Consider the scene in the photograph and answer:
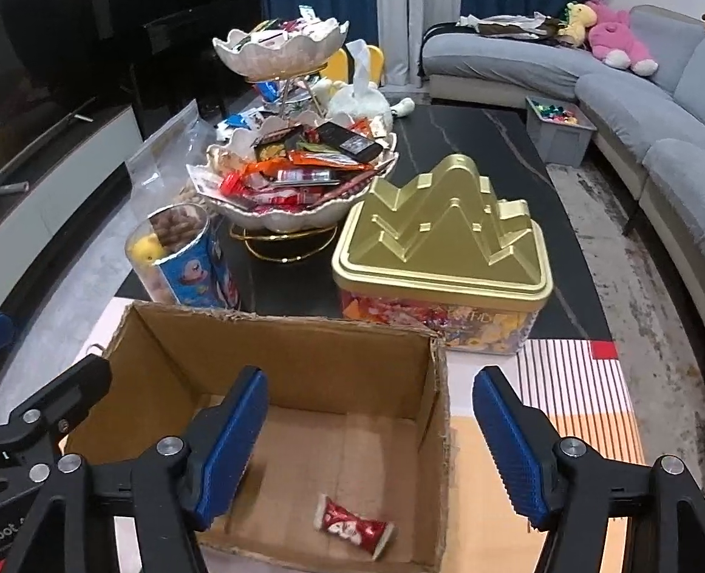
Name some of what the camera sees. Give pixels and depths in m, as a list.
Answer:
- red wrapped snack (354,520): 0.257 m
- open cardboard box (275,344): 0.258 m

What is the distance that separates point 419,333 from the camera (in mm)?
226

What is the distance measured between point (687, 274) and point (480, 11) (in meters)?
2.07

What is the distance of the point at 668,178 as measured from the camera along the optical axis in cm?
72.4

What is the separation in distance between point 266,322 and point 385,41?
94.18 inches

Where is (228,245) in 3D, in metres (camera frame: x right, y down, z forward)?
(-0.183, -0.058, 0.527)

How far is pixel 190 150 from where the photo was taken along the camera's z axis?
1.709ft

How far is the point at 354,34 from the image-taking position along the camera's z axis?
6.569ft

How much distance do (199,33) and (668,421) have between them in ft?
7.72

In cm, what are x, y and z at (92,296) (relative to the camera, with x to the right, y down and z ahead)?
(-88.7, 4.6, 105.3)

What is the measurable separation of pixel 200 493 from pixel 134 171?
19.35 inches

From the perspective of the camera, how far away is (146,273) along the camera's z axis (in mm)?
329

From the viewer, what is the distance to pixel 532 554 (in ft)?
0.76

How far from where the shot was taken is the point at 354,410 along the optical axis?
324mm

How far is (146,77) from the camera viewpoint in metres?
1.33

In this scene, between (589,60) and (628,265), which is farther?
(589,60)

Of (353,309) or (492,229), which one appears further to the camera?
(353,309)
